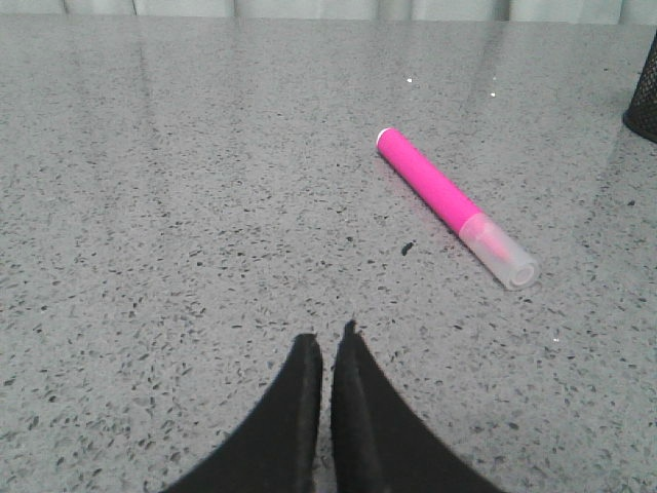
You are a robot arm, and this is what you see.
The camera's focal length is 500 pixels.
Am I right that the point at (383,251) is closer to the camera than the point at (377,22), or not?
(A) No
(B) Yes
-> B
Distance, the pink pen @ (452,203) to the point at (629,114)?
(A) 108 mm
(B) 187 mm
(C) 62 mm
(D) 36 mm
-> B
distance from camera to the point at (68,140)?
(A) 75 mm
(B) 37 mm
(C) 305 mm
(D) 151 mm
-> C
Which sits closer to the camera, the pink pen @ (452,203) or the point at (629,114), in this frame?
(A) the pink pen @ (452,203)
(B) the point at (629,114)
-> A
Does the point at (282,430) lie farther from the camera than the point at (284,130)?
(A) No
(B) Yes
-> A
